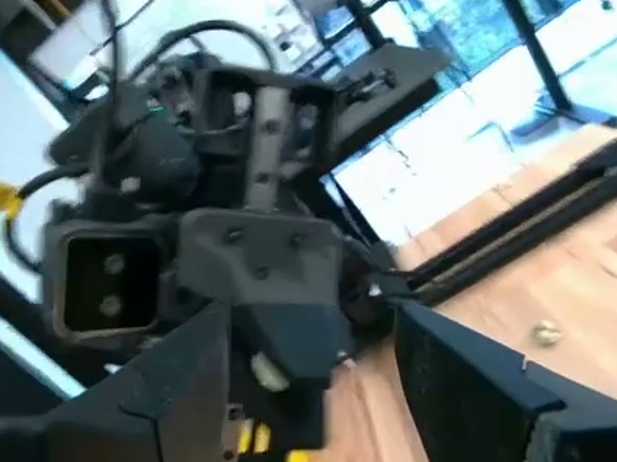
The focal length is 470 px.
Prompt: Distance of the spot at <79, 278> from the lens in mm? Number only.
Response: 178

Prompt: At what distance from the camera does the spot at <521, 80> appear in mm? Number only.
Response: 3051

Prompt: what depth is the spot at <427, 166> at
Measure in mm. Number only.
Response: 2997

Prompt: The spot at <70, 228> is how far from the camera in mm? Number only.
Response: 178

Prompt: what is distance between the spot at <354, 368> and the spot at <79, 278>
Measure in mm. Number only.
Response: 491

